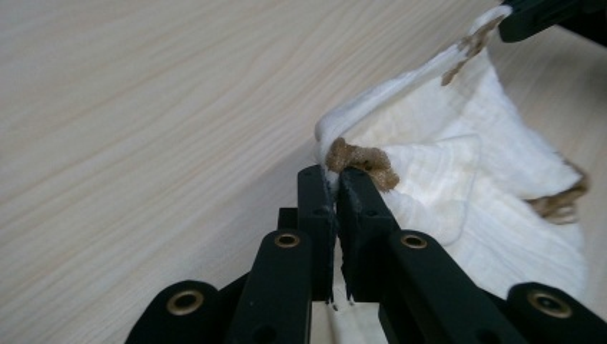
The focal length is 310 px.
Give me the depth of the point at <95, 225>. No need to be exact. Approx. 7 inches
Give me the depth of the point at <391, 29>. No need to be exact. Approx. 11 inches
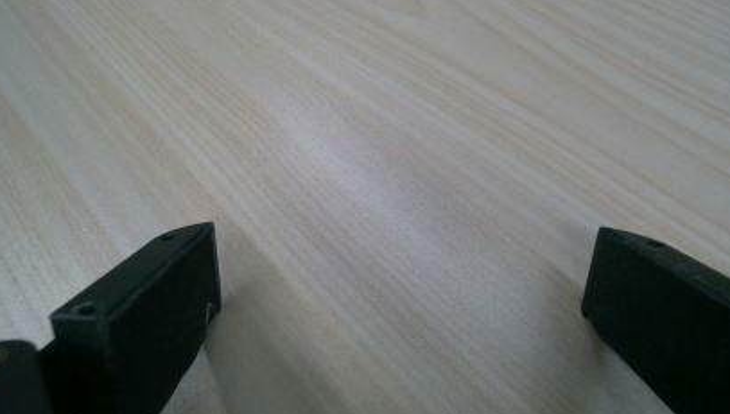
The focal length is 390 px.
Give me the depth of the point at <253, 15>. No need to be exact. Approx. 6 inches
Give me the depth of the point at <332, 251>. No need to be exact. Approx. 4 inches
